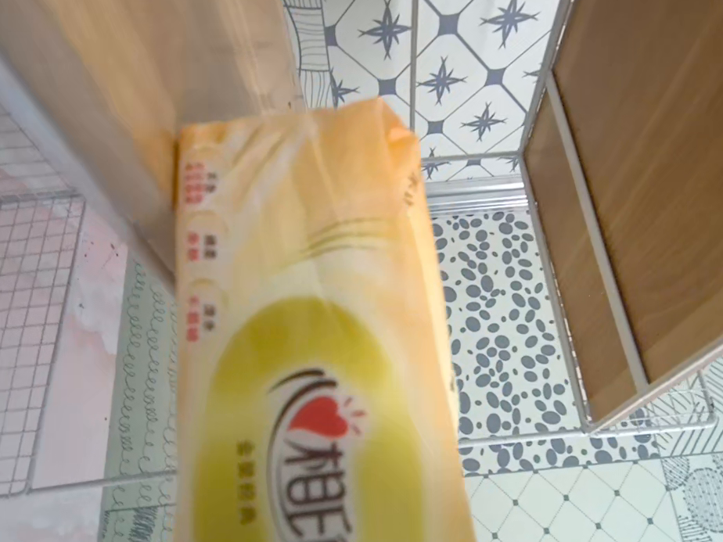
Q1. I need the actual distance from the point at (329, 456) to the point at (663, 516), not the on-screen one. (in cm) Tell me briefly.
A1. Roughly 62.8 centimeters in a straight line.

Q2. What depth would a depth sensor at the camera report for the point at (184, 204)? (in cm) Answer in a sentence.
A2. I'd estimate 8.8 centimeters.

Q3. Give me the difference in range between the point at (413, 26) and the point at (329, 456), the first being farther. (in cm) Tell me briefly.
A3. Close to 41.9 centimeters.

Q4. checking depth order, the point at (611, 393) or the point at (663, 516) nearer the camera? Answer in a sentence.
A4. It looks like the point at (611, 393) is nearer.

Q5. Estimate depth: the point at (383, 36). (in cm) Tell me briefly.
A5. Maybe 49.6 centimeters.

